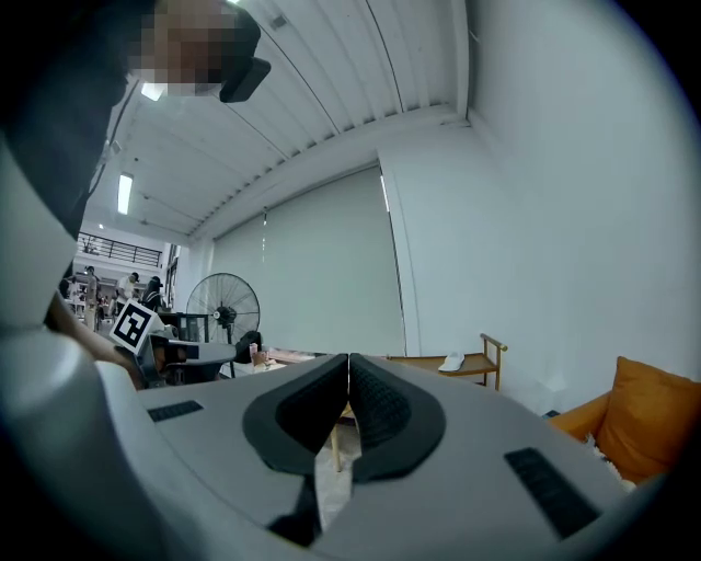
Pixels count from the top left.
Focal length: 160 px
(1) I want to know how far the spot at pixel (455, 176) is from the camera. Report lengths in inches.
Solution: 42.7 inches
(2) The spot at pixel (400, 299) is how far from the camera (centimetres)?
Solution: 129.1 centimetres
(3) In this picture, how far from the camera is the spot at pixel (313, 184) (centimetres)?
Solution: 183.4 centimetres
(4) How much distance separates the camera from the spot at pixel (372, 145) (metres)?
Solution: 1.389 metres
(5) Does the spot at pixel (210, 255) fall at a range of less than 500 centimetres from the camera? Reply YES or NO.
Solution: YES
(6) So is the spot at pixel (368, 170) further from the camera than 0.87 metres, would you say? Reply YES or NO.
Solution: YES
